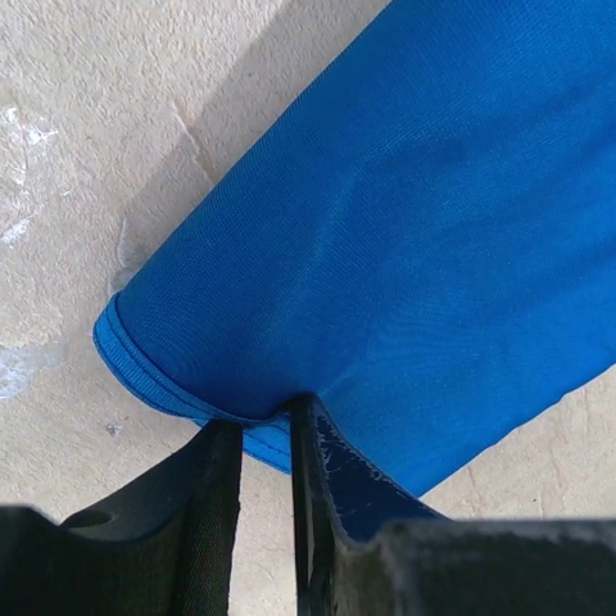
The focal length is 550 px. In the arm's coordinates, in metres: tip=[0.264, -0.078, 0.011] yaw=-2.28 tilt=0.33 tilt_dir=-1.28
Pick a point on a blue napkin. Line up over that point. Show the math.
Blue napkin: at (542, 159)
Where the gripper would land: (274, 406)
Error right in the image ≈ 0.049 m
Error up in the image ≈ 0.070 m
Image right, in the arm's axes = (cos(yaw), sin(yaw)) = (cos(-2.28), sin(-2.28)) = (-0.651, -0.759)
Image up, in the arm's axes = (-sin(yaw), cos(yaw)) = (0.759, -0.651)
Move = error right × image right + error up × image up = 0.049 × (-0.651, -0.759) + 0.070 × (0.759, -0.651) = (0.021, -0.083) m
New position = tip + move = (0.264, -0.078) + (0.021, -0.083) = (0.285, -0.161) m
Distance to move = √(0.021² + (-0.083)²) = 0.086 m
Lined up already (within 0.02 m)? 0.086 ≥ 0.02, so no
